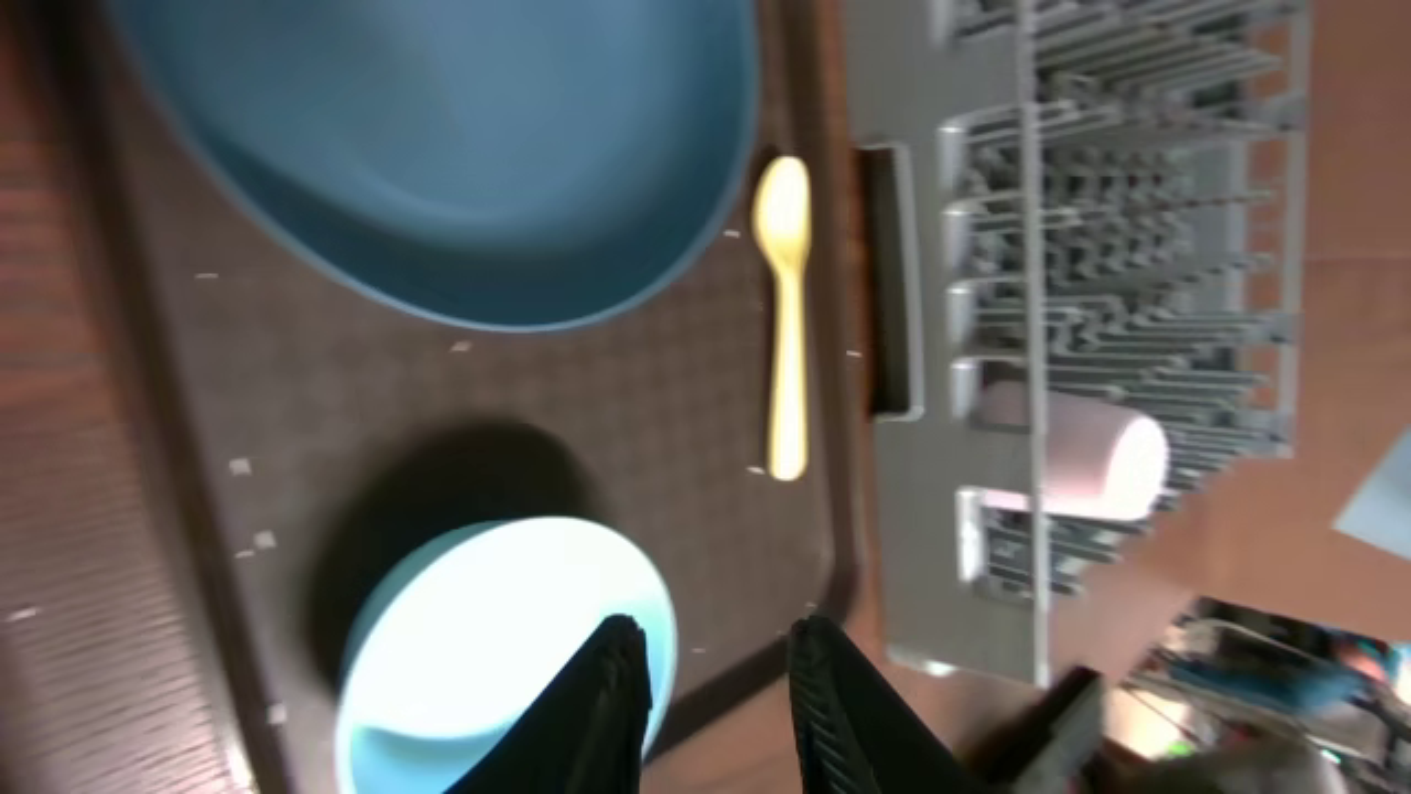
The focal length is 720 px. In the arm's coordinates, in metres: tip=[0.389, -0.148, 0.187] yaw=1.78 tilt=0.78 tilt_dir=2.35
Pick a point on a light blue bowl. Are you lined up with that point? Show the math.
Light blue bowl: at (492, 603)
Where the gripper would land if it went straight down: (344, 465)
Gap right in the picture ≈ 0.049 m
Gap up in the picture ≈ -0.056 m
Picture right, in the arm's axes = (cos(yaw), sin(yaw)) = (cos(1.78), sin(1.78)) = (-0.208, 0.978)
Picture up, in the arm's axes = (-sin(yaw), cos(yaw)) = (-0.978, -0.208)
Move = gap right × picture right + gap up × picture up = 0.049 × (-0.208, 0.978) + (-0.056) × (-0.978, -0.208) = (0.045, 0.060) m
Goal = tip + move = (0.389, -0.148) + (0.045, 0.060) = (0.434, -0.088) m
Distance to move = √(0.045² + 0.060²) = 0.075 m
Lined up (within 0.02 m)? 0.075 ≥ 0.02, so no
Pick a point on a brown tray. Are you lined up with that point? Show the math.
Brown tray: at (356, 428)
Where the gripper would land if it went straight down: (344, 465)
Gap right in the picture ≈ 0.004 m
Gap up in the picture ≈ 0.013 m
Picture right, in the arm's axes = (cos(yaw), sin(yaw)) = (cos(1.78), sin(1.78)) = (-0.208, 0.978)
Picture up, in the arm's axes = (-sin(yaw), cos(yaw)) = (-0.978, -0.208)
Move = gap right × picture right + gap up × picture up = 0.004 × (-0.208, 0.978) + 0.013 × (-0.978, -0.208) = (-0.014, 0.001) m
Goal = tip + move = (0.389, -0.148) + (-0.014, 0.001) = (0.375, -0.147) m
Distance to move = √((-0.014)² + 0.001²) = 0.014 m
Lined up (within 0.02 m)? 0.014 < 0.02, so yes
